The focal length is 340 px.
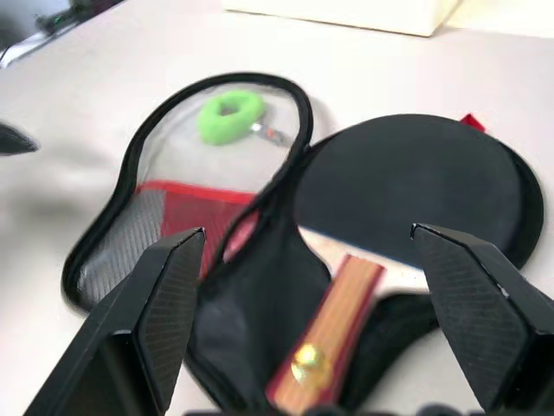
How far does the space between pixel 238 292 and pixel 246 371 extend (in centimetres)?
4.7

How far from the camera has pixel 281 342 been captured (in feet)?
0.635

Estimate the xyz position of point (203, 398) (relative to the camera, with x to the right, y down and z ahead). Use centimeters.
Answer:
(-4.0, 11.1, 19.8)

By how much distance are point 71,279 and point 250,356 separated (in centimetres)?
15.7

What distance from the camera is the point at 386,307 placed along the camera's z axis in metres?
0.202

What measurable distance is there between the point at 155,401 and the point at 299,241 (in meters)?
0.173

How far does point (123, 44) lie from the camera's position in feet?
1.707

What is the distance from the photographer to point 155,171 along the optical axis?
31.9 centimetres

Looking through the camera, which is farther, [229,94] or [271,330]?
[229,94]

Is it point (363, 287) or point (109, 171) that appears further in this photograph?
point (109, 171)

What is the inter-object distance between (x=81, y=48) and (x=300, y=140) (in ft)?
1.496

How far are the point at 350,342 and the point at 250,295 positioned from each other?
6.5cm

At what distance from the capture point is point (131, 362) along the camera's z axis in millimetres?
62

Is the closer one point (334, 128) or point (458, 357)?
point (458, 357)

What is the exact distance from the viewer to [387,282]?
0.209m

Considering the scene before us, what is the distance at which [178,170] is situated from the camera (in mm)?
314

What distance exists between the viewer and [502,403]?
0.216 ft

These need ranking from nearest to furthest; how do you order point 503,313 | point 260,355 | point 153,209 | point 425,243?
point 503,313
point 425,243
point 260,355
point 153,209

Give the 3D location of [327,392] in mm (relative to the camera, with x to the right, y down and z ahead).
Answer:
(29, 97, 178)

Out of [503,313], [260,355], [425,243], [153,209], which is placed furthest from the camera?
[153,209]

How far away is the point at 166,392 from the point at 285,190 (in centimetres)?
20.3

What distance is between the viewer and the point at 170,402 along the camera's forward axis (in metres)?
0.073

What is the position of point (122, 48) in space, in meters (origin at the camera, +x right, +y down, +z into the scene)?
(-0.227, -0.240, 0.512)
